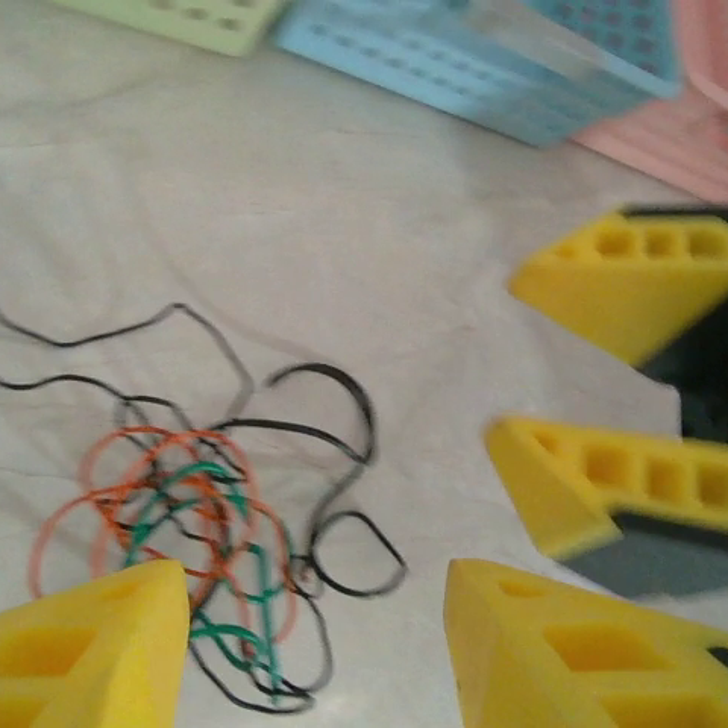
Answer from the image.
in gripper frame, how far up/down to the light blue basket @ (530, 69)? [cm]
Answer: 7.6 centimeters up
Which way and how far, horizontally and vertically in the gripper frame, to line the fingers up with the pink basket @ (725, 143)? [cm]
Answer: 26.1 centimeters right, 3.6 centimeters up
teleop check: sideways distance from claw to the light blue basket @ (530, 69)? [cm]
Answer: 10.8 centimeters right
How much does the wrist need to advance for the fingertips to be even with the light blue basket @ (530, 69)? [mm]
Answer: 258 millimeters
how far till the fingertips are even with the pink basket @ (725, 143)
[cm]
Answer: 32.6 centimeters
